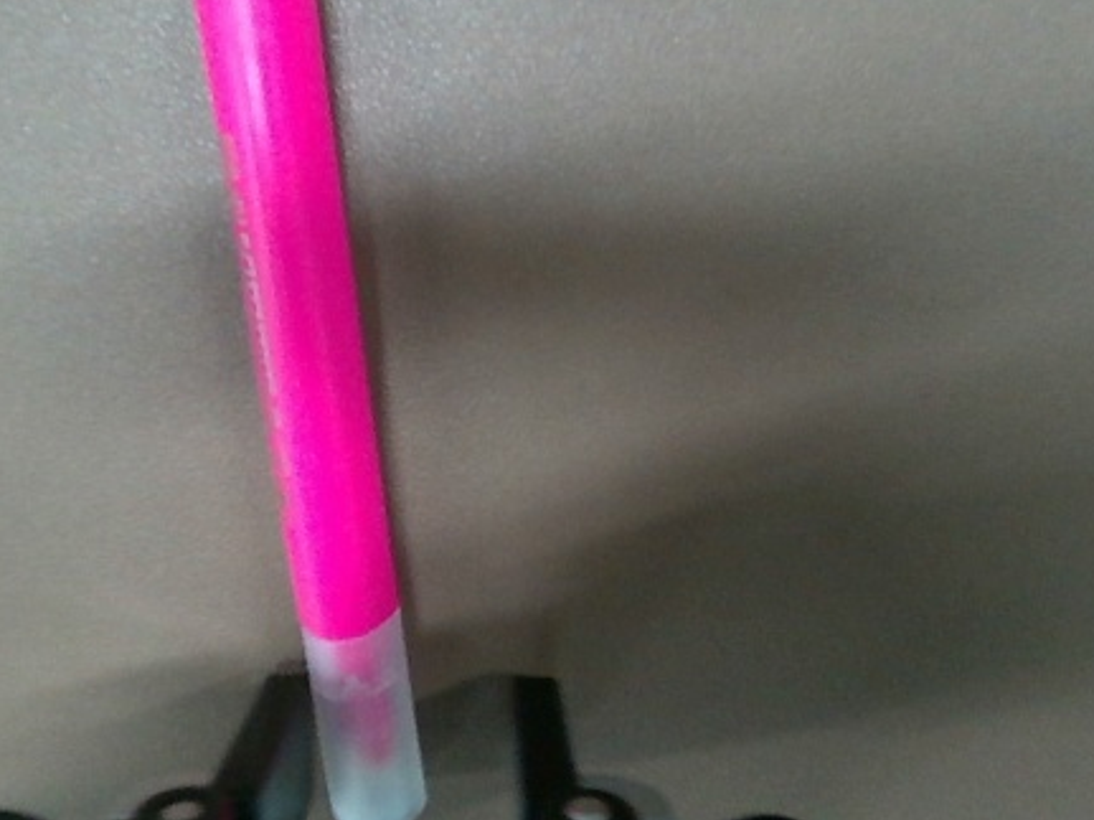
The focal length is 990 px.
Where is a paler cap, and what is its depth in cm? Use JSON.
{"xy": [371, 745], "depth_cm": 14.9}
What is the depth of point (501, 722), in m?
0.161
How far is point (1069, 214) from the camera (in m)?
0.135
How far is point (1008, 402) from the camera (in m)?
0.144
